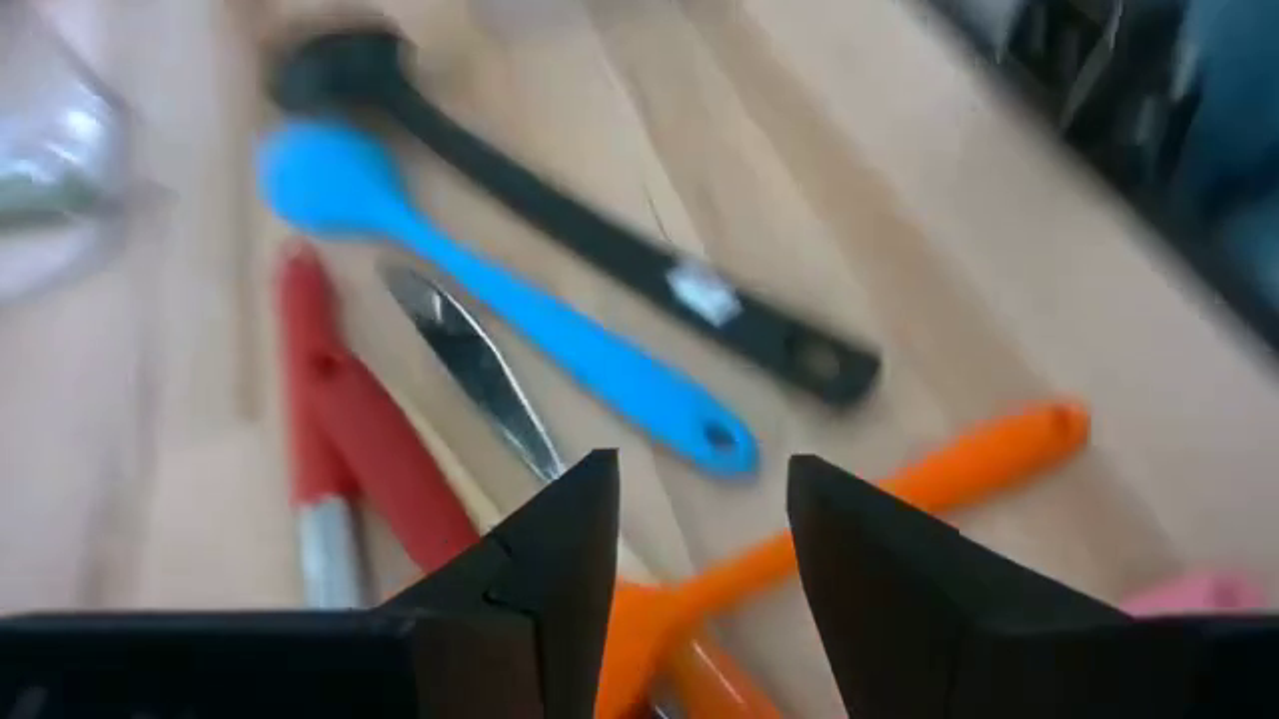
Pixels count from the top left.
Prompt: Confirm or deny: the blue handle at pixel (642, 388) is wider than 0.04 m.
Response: nope

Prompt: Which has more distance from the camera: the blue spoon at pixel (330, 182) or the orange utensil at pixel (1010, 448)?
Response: the blue spoon

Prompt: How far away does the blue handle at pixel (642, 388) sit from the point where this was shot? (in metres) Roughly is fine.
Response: 0.21 m

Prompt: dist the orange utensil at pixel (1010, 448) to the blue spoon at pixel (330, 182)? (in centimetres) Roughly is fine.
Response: 29 cm

